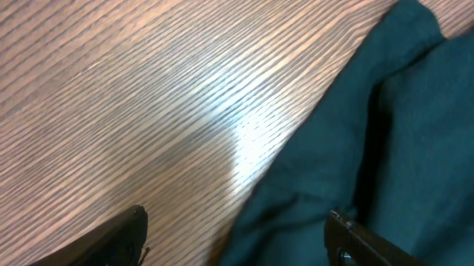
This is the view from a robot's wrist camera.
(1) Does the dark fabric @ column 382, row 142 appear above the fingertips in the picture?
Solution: Yes.
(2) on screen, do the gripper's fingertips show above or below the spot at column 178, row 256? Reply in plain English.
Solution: In the image, the gripper's fingertips are above the spot at column 178, row 256.
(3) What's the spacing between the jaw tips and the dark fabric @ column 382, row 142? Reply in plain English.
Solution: Straight-line range from the fingertips to the dark fabric @ column 382, row 142: 14.7 centimeters.
